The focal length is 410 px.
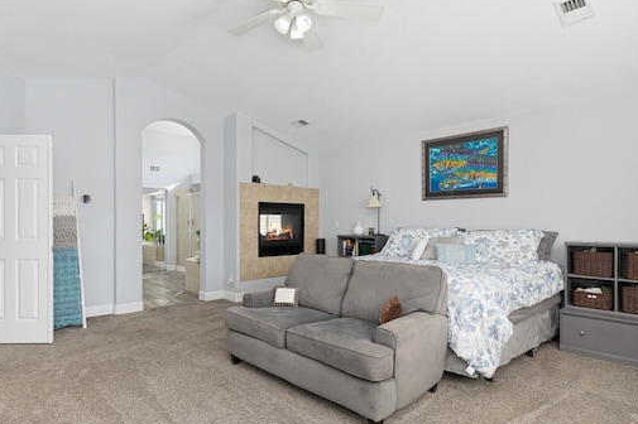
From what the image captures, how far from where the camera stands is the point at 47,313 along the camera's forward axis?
3.91 m

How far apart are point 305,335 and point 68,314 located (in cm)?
328

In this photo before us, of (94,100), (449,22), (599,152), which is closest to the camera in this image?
(449,22)

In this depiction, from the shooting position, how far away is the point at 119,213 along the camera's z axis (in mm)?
5210

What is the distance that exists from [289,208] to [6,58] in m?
4.14

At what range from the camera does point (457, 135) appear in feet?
17.6

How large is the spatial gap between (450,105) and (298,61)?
73.3 inches

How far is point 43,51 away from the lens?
13.4 ft

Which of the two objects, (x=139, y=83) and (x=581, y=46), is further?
(x=139, y=83)

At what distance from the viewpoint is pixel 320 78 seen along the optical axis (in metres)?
4.80

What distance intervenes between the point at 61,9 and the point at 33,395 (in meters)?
3.07

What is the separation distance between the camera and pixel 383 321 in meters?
2.79

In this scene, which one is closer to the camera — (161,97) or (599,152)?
(599,152)

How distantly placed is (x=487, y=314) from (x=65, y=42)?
4572mm

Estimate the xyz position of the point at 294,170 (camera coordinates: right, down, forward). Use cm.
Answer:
(-43, -70, 706)

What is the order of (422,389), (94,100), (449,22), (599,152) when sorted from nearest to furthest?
1. (422,389)
2. (449,22)
3. (599,152)
4. (94,100)

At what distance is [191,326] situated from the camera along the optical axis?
458 cm

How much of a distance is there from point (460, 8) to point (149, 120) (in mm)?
4062

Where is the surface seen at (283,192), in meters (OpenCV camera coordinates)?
(-0.59, -0.32, 6.68)

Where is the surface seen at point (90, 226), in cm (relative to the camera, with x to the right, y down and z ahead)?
(-290, 19, 501)

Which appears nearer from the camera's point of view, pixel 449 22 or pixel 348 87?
pixel 449 22

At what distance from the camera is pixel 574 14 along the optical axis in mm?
3231

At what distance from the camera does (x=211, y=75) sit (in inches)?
199
